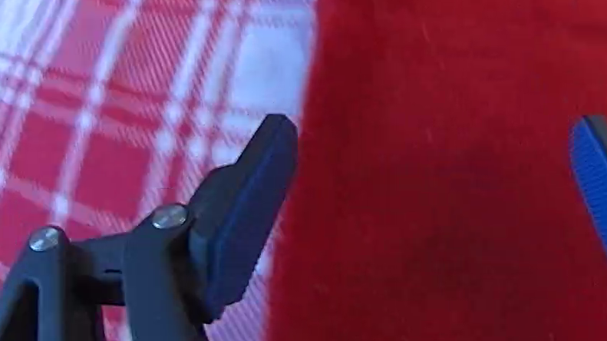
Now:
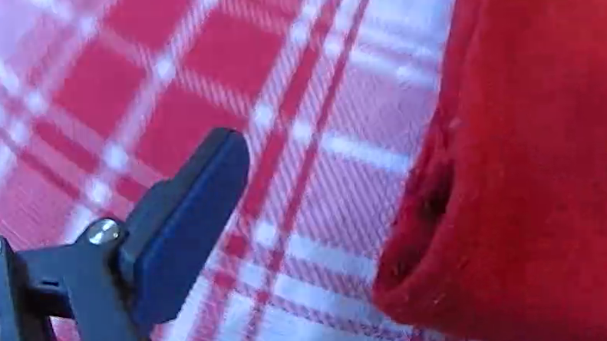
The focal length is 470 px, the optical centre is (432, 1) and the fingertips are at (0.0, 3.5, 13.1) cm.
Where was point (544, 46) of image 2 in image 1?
[397, 106]
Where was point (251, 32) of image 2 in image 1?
[124, 149]
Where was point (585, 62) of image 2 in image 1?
[457, 112]
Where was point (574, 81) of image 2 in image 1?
[444, 141]
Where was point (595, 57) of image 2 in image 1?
[472, 101]
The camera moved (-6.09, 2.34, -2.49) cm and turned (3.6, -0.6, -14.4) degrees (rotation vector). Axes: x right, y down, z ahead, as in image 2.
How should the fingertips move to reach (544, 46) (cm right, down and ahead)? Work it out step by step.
In image 1: (397, 106)
Lens distortion: small
With the camera's turn undone = (397, 106) rotated by (-3.6, 0.6, 14.4) degrees = (372, 125)
Disparity in x = 372 - 544 = -172 px
Pixels from centre = 372 - 432 = -60 px
Depth = (focal length × move right - pixels from centre × move ahead) / disparity = (470 × (-6.09) - (-60) × (-2.49)) / (-172) = (-2862.3 - 149.4) / (-172) = -3011.7 / (-172) = 17.5 cm
Right of the camera = (x - centre x) × depth / focal length = (544 - 432) × 17.5 / 470 = 4.2 cm
Down from the camera = (y - centre y) × depth / focal length = (46 - 1) × 17.5 / 470 = 1.7 cm
Offset = (right, down, depth) - fingertips = (4.2, 1.7, 17.5) - (0.0, 3.5, 13.1) = (4.2, -1.8, 4.4) cm
Is that point where the fingertips would close? no
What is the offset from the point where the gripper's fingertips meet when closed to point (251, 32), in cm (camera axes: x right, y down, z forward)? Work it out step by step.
In image 1: (124, 149)
Lens distortion: too large to triangulate
Depth ≈ 17.2 cm
Right of the camera ≈ -7.0 cm
Down from the camera ≈ 1.2 cm
Offset = (right, down, depth) - fingertips = (-7.0, 1.2, 17.2) - (0.0, 3.5, 13.1) = (-7.0, -2.3, 4.1) cm
Is that point where the fingertips would close? no
